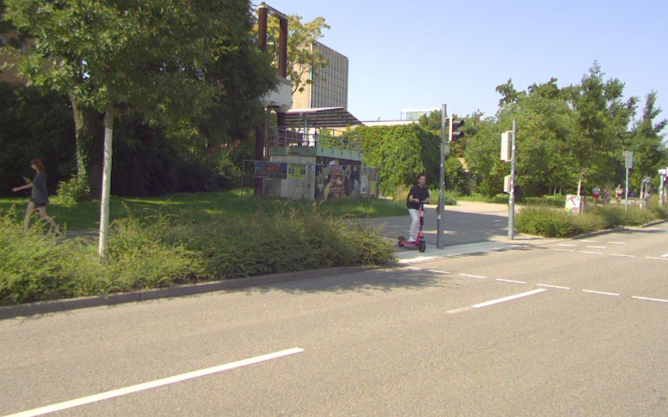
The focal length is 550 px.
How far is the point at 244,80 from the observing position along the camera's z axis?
56.0ft

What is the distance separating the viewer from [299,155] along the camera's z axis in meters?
24.8

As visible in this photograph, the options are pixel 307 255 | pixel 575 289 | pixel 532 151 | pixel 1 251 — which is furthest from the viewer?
pixel 532 151

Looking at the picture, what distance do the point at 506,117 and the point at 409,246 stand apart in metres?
31.8

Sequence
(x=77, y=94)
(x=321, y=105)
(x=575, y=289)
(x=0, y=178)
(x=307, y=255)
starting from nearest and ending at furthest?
(x=77, y=94), (x=575, y=289), (x=307, y=255), (x=0, y=178), (x=321, y=105)

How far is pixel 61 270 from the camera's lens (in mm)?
6799

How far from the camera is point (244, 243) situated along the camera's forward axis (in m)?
8.78

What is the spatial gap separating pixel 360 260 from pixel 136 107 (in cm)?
528

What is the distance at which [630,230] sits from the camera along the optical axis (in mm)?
21835

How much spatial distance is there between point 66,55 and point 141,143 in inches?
685

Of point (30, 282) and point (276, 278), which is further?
point (276, 278)

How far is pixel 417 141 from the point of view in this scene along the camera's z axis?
4555cm

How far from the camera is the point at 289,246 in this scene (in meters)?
9.40

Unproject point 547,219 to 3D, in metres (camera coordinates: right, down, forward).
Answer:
(6.97, 0.31, 18.88)

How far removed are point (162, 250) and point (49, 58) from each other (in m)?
3.12

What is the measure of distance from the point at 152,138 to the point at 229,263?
18.1m

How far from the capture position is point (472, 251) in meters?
13.4

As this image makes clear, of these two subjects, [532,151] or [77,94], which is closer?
[77,94]

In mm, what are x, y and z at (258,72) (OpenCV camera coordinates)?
(-2429, -4176, 17319)

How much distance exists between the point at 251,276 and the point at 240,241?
1.85ft

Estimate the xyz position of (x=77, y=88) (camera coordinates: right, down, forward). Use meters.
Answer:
(-3.66, -1.64, 7.56)

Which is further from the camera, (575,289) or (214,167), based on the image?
(214,167)

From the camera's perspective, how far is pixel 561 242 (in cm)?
1635
